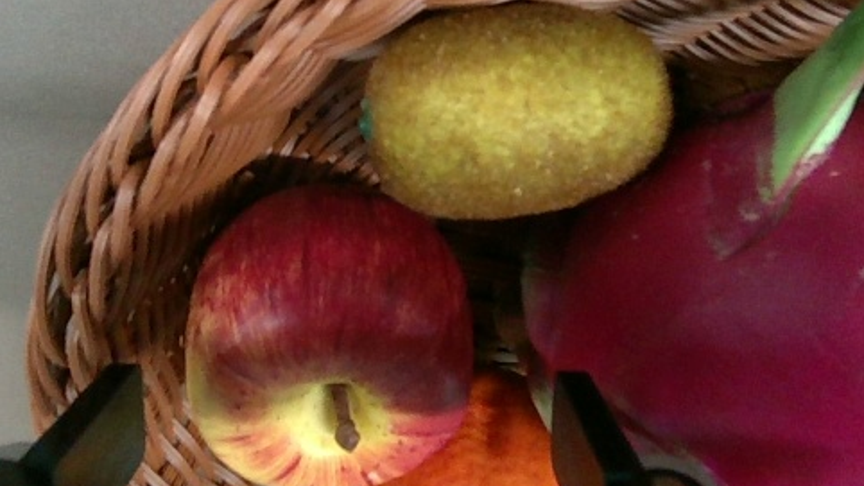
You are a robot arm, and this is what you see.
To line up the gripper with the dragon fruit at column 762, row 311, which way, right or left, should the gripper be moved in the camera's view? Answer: right
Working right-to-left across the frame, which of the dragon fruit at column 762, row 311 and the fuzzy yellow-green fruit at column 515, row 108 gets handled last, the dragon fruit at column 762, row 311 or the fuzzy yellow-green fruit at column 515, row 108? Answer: the fuzzy yellow-green fruit
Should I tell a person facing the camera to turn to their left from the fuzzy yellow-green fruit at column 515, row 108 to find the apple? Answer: no
